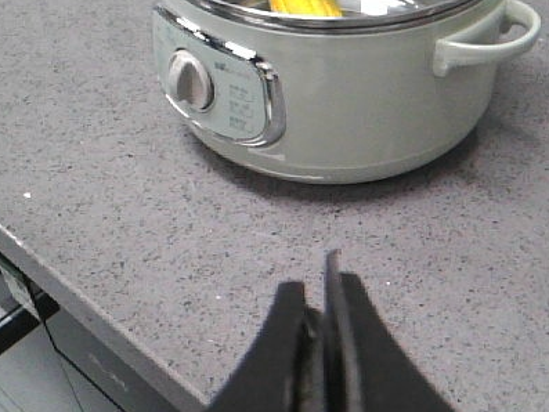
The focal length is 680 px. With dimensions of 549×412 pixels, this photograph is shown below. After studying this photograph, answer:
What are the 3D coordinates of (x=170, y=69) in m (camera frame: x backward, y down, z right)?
(-0.425, -0.085, -0.065)

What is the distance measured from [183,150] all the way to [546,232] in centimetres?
26.0

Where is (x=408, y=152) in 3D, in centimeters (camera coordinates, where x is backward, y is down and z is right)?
(-43.2, -3.4, 8.6)

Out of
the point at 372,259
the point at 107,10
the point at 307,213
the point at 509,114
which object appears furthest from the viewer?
the point at 107,10

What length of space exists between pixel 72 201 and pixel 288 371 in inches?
16.22

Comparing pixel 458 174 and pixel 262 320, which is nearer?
pixel 262 320

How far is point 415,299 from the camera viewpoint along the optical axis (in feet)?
1.323

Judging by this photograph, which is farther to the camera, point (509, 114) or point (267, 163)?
point (509, 114)

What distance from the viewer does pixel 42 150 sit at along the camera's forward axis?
20.12 inches

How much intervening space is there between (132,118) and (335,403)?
1.524 feet

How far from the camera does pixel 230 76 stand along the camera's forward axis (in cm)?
39.8

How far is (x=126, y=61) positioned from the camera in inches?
23.26

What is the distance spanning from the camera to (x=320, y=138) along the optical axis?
41.3 centimetres

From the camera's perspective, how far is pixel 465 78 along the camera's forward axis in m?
0.413

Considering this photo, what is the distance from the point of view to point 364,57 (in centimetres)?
37.4

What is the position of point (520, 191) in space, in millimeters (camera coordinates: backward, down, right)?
(-462, -10, 169)

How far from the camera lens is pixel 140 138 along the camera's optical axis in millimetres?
516

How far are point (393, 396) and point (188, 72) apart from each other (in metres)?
0.356

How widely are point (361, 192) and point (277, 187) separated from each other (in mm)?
59

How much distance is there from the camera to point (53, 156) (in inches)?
19.91

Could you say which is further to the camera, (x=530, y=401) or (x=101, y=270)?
(x=101, y=270)

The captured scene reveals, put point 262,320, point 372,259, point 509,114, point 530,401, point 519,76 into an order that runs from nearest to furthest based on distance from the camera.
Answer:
point 530,401
point 262,320
point 372,259
point 509,114
point 519,76

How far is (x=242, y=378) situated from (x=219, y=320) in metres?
0.319
